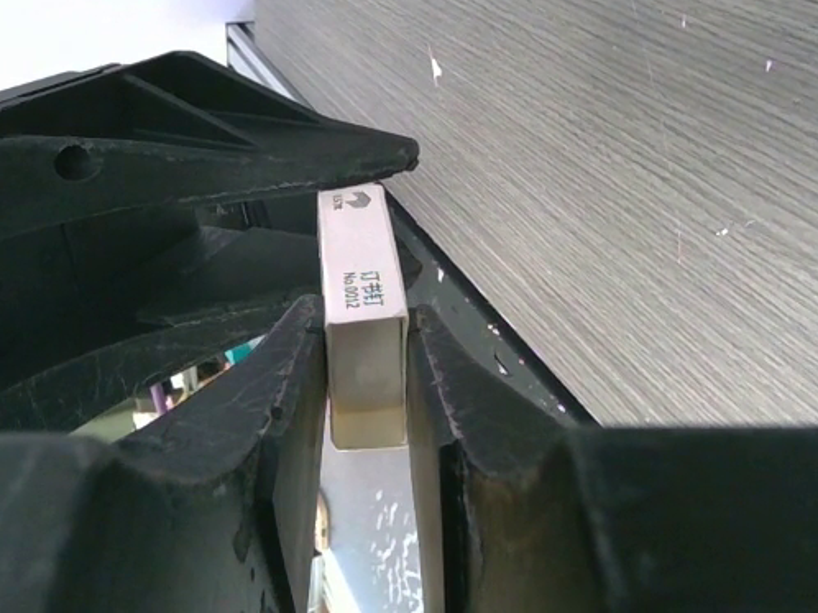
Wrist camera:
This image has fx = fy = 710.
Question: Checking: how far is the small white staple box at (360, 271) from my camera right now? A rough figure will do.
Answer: Looks like 14 cm.

